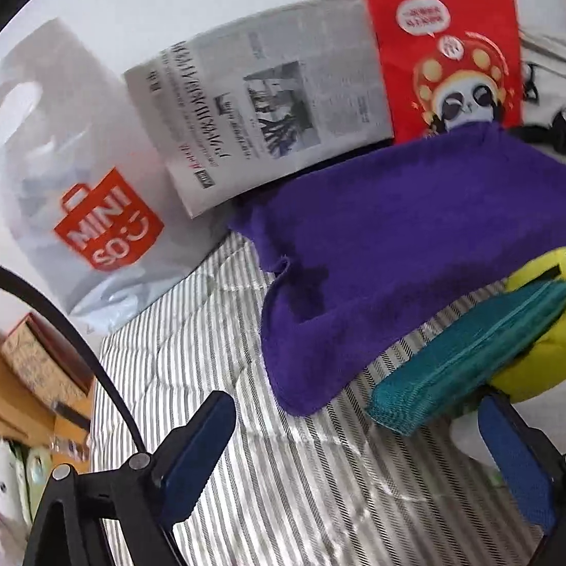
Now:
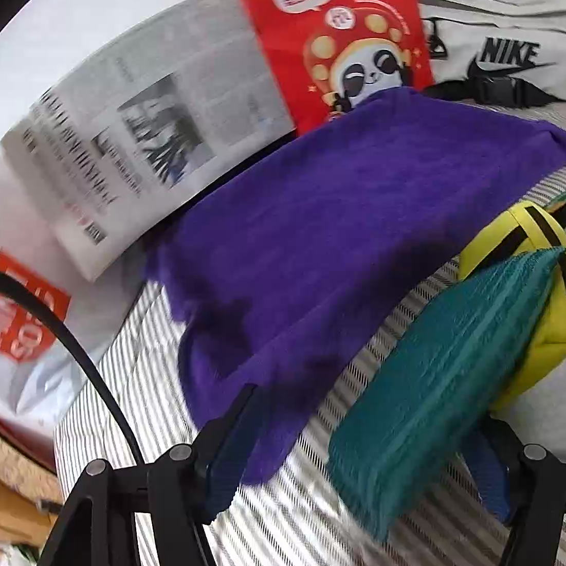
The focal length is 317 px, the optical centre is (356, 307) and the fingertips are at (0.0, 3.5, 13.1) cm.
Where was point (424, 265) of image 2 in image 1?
[477, 278]
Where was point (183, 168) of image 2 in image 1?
[290, 145]
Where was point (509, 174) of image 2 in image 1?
[565, 221]
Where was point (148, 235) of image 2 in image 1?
[248, 193]
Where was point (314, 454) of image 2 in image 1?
[355, 401]
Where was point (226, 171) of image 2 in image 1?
[328, 158]
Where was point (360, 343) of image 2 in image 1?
[413, 326]
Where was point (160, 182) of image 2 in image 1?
[268, 152]
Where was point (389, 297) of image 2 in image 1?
[443, 297]
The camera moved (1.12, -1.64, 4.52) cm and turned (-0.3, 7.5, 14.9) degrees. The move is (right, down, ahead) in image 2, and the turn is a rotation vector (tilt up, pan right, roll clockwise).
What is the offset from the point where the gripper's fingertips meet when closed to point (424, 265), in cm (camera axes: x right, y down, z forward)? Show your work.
Same point in image 1: (477, 278)
Lens distortion: too large to triangulate
Depth by eye ≈ 18.7 cm
Right of the camera ≈ 4.1 cm
Down from the camera ≈ -2.6 cm
From the fingertips = (right, down, depth) - fingertips = (4.1, -2.6, 18.7) - (0.0, 3.5, 13.1) = (4.1, -6.1, 5.6) cm
If I closed now, would that point be between the fingertips? no
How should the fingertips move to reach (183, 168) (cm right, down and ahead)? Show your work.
Same point in image 1: (290, 145)
Lens distortion: too large to triangulate
Depth by eye ≈ 25.3 cm
Right of the camera ≈ -16.9 cm
Down from the camera ≈ -13.5 cm
From the fingertips = (right, down, depth) - fingertips = (-16.9, -13.5, 25.3) - (0.0, 3.5, 13.1) = (-16.9, -17.0, 12.2) cm
If I closed now, would that point be between the fingertips? no
